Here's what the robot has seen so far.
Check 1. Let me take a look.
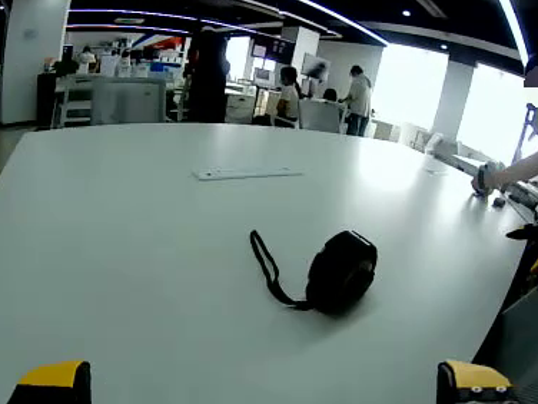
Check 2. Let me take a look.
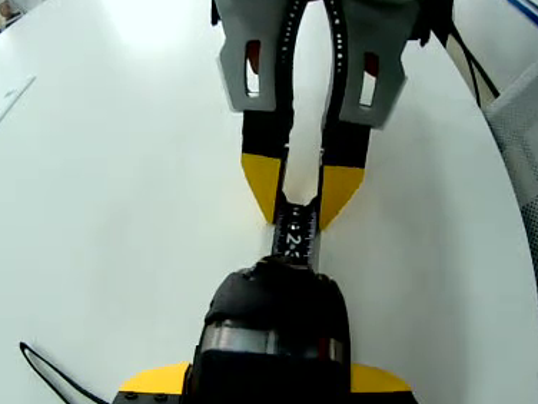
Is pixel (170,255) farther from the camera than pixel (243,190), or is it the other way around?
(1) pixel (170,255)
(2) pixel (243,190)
2
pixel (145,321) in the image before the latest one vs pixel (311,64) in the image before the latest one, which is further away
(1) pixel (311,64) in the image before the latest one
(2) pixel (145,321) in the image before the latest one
1
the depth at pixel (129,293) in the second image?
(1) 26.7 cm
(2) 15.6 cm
2
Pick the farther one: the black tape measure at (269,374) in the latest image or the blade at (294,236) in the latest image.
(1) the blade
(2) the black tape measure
1
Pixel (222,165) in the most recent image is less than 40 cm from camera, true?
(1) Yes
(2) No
1
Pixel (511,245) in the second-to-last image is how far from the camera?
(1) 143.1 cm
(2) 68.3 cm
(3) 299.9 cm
2
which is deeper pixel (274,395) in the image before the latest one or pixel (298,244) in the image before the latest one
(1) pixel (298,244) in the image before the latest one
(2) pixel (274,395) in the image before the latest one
1
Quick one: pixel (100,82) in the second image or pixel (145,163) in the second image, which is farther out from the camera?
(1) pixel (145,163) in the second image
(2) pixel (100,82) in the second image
2
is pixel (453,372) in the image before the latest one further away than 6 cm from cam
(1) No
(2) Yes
2
